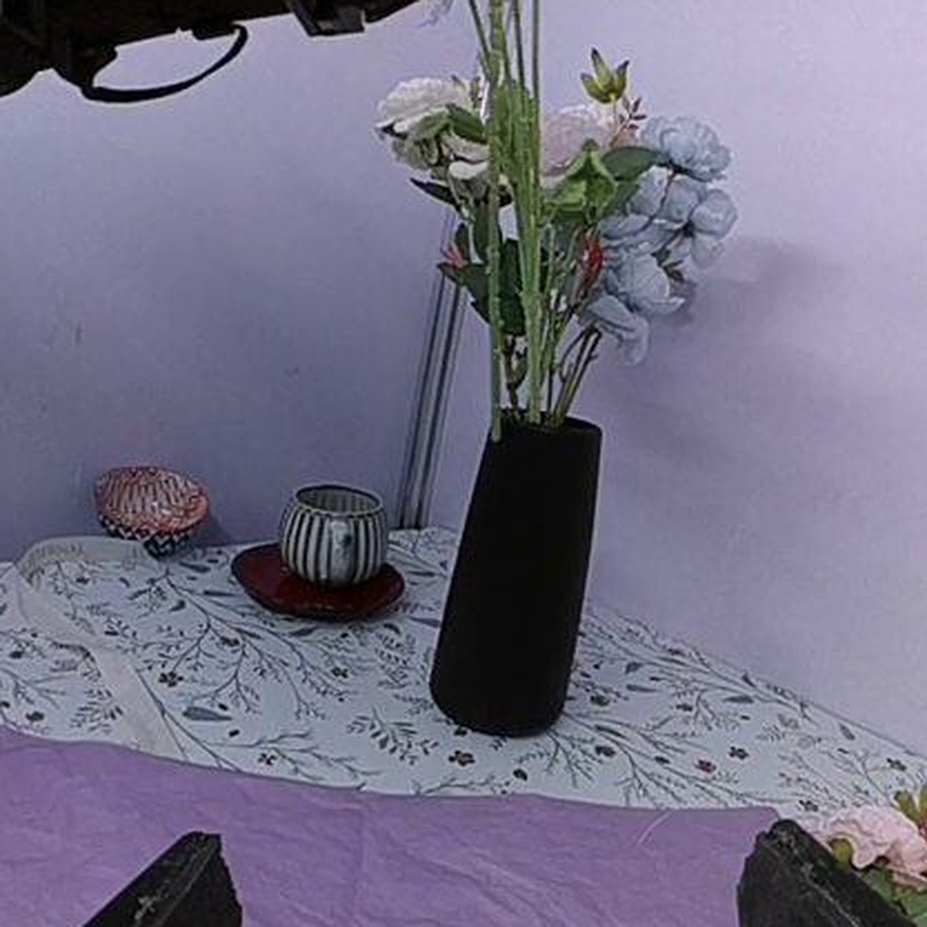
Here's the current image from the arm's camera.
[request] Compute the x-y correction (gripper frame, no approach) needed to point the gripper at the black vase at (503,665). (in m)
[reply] 0.016 m right / 0.225 m down.
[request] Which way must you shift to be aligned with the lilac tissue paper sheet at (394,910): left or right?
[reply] Left.
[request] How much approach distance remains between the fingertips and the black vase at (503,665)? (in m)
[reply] 0.326 m.
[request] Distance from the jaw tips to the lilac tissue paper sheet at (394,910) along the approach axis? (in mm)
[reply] 143 mm.
